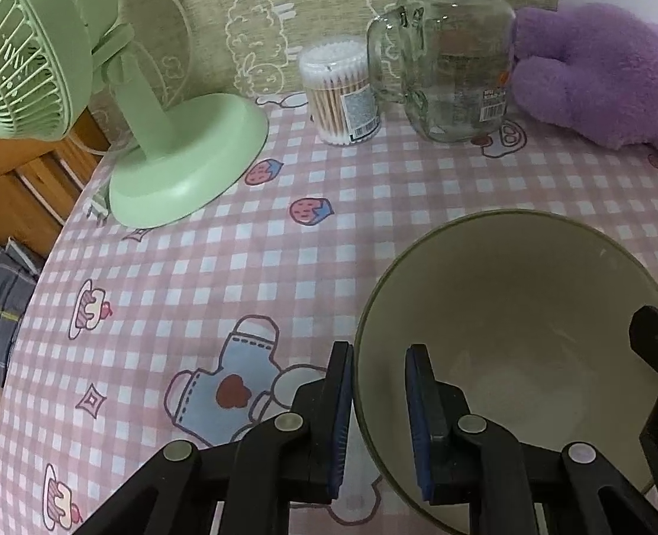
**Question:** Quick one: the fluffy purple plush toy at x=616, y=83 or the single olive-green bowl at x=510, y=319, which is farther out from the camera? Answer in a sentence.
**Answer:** In this photo, of the single olive-green bowl at x=510, y=319 and the fluffy purple plush toy at x=616, y=83, the more distant one is the fluffy purple plush toy.

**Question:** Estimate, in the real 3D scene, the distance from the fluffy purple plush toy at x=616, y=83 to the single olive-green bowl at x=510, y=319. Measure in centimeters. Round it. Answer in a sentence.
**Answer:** The real-world distance between the fluffy purple plush toy at x=616, y=83 and the single olive-green bowl at x=510, y=319 is approximately 22 cm.

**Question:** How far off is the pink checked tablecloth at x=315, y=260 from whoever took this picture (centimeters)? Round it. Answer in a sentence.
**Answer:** In this image, the depth of the pink checked tablecloth at x=315, y=260 is roughly 22 cm.

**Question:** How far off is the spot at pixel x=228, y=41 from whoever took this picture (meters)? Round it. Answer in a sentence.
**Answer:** The spot at pixel x=228, y=41 appears at a camera distance of 0.30 m.

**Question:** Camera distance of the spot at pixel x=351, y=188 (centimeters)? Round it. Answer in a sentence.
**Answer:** The spot at pixel x=351, y=188 lies at roughly 25 cm from the camera.

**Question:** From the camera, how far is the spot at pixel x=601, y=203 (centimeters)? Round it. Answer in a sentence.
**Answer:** Looking through the camera, the spot at pixel x=601, y=203 is about 20 cm away.

